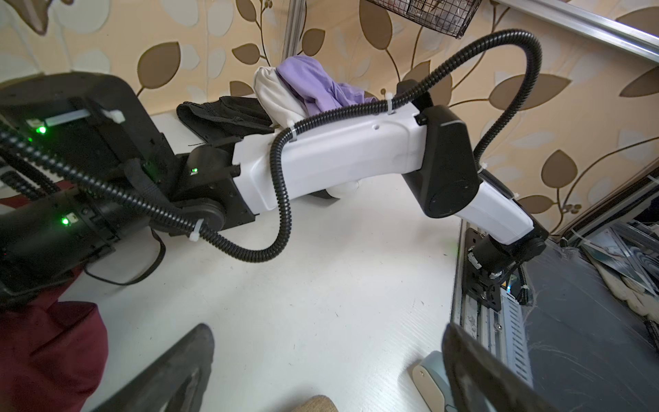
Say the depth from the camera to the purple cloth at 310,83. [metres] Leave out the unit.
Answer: 0.414
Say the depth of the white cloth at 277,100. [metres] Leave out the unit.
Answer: 0.422
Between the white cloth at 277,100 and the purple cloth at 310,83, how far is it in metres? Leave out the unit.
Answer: 0.067
